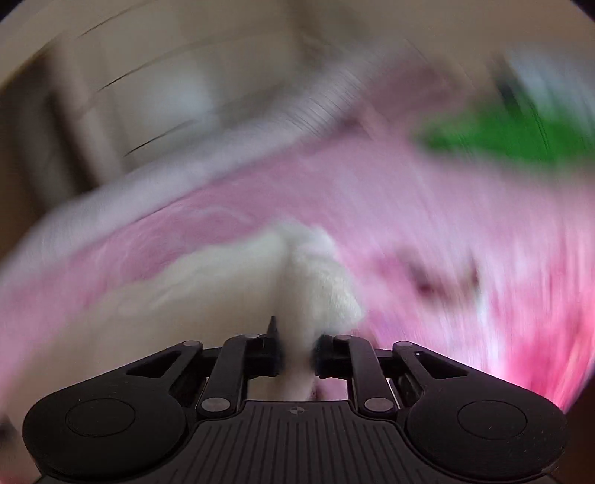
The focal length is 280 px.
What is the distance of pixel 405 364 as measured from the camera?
0.075 metres

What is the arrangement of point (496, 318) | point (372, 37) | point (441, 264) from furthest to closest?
point (372, 37) → point (441, 264) → point (496, 318)

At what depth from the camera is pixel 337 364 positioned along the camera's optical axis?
0.303 feet

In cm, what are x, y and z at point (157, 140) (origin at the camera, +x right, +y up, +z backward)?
(-103.0, 89.5, -174.9)

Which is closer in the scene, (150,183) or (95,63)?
(150,183)

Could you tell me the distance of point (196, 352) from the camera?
84mm

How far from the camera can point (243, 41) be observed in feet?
5.366

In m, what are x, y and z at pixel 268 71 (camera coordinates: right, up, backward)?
(-0.220, 1.476, -1.807)

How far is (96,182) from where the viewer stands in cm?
166.5

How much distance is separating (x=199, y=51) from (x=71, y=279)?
1.903 meters

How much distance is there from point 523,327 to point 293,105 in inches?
37.69

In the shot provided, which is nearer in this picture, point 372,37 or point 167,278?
point 167,278

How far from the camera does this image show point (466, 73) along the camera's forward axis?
2.287ft

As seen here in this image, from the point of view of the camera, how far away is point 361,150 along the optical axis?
25.16 inches

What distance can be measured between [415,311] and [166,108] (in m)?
2.146

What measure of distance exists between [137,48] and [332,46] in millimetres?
1457

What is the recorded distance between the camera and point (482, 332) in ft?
0.533
